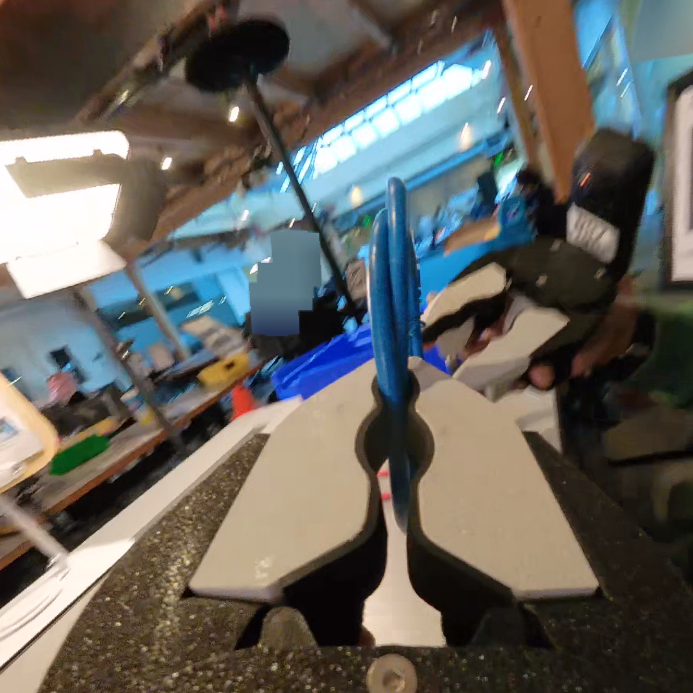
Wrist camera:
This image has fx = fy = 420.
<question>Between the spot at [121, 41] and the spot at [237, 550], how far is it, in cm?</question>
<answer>Close to 290.6 centimetres.</answer>
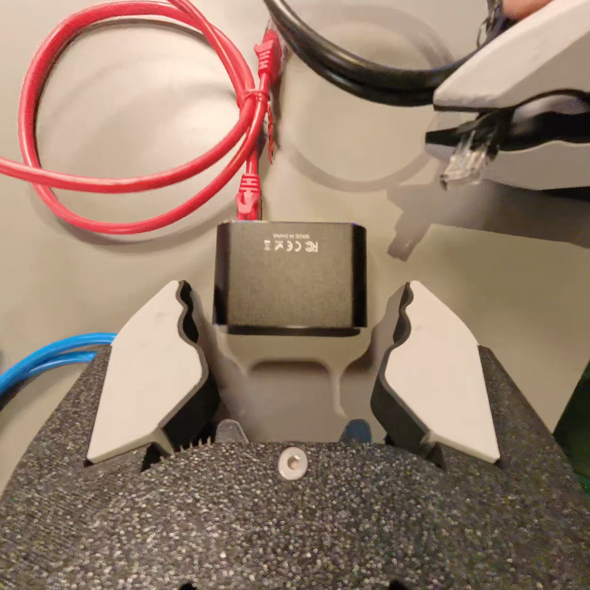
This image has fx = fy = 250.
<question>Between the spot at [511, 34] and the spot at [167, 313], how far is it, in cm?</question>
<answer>Close to 14.7 centimetres.</answer>
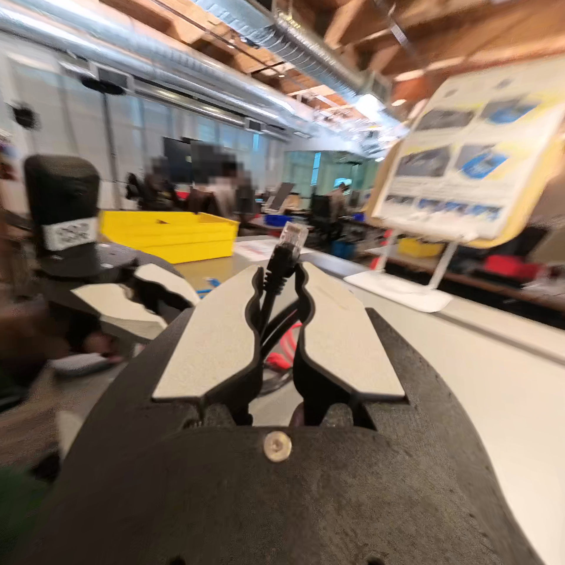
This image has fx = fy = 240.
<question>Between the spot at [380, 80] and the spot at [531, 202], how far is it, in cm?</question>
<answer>Close to 461.7 centimetres.</answer>
